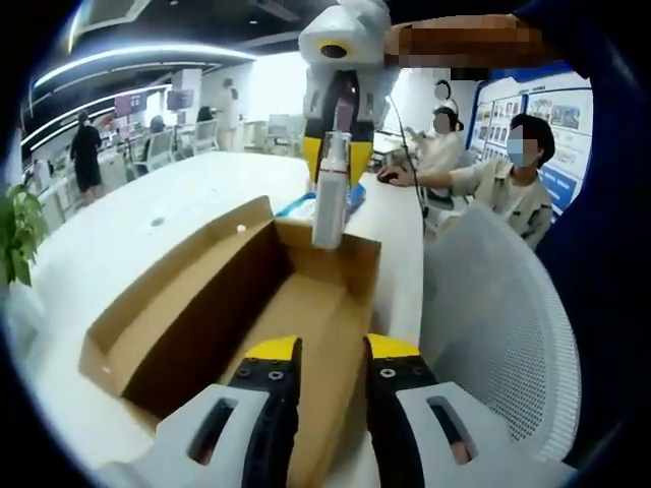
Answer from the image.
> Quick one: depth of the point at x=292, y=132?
about 417.6 cm
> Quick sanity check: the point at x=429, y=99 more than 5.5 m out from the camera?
no
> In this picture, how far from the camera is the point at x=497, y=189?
about 76.4 cm
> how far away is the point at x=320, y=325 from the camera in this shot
about 25.9 cm
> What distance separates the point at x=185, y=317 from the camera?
about 15.3 cm
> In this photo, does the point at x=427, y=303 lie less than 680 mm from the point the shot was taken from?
yes
